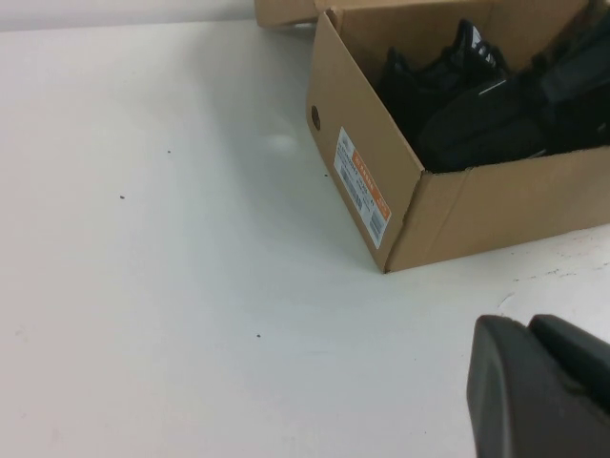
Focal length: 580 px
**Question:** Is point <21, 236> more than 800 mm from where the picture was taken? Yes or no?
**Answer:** No

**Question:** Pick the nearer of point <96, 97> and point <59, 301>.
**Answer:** point <59, 301>

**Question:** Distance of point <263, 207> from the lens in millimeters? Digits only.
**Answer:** 537

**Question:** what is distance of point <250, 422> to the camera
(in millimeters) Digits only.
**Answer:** 409

